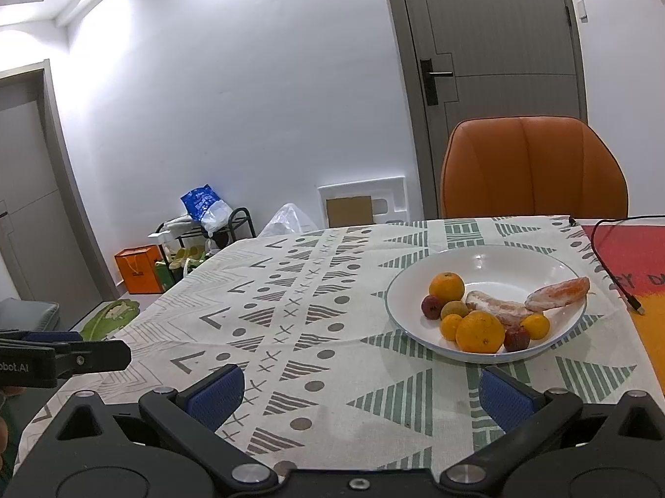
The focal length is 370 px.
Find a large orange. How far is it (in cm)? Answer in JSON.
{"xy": [478, 333], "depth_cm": 30.0}
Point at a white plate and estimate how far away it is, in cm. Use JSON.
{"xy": [509, 273], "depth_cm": 40.9}
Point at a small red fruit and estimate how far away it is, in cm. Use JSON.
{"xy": [432, 304], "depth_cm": 37.6}
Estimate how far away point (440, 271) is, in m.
0.431
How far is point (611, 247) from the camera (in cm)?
46.3
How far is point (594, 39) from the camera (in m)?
1.077
